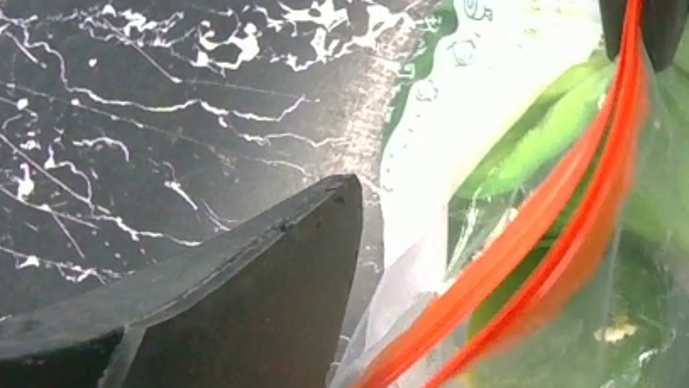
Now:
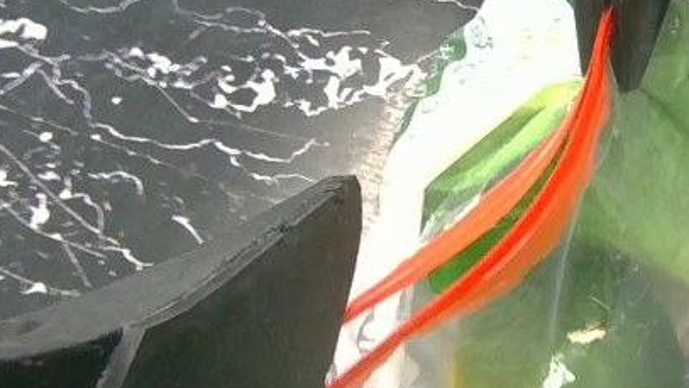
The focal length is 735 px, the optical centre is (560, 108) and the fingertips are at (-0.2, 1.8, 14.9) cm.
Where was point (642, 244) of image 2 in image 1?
[675, 229]
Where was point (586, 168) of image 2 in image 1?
[626, 173]
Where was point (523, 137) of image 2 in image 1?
[551, 130]
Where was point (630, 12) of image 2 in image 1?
out of view
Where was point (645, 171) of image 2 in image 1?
[678, 149]
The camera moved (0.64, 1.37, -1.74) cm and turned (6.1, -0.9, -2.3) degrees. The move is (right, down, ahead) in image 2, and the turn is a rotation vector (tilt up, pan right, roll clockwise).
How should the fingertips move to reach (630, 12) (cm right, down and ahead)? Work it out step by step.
In image 1: out of view, so can't triangulate
Estimated depth ≈ 16.9 cm
Right of the camera = (x - centre x) × depth / focal length = (630 - 560) × 16.9 / 735 = 1.6 cm
Down from the camera = (y - centre y) × depth / focal length = (12 - 108) × 16.9 / 735 = -2.2 cm
Offset = (right, down, depth) - fingertips = (1.6, -2.2, 16.9) - (-0.2, 1.8, 14.9) = (1.8, -4.0, 2.0) cm
Between the fingers? no
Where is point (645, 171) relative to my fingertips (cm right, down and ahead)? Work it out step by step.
In image 1: (678, 149)
Lens distortion: small
With the camera's turn undone = (678, 149) rotated by (-6.1, 0.9, 2.3) degrees = (688, 234)
Parallax in y = 234 - 171 = 63 px
Pixels from centre = 234 - 108 = 126 px
Depth = (focal length × move down - pixels from centre × move ahead) / parallax = (735 × 1.37 - 126 × (-1.74)) / 63 = (1006.95 - (-219.24)) / 63 = 1226.19 / 63 = 19.5 cm
Right of the camera = (x - centre x) × depth / focal length = (645 - 560) × 19.5 / 735 = 2.3 cm
Down from the camera = (y - centre y) × depth / focal length = (171 - 108) × 19.5 / 735 = 1.7 cm
Offset = (right, down, depth) - fingertips = (2.3, 1.7, 19.5) - (-0.2, 1.8, 14.9) = (2.5, -0.1, 4.6) cm
Between the fingers? no
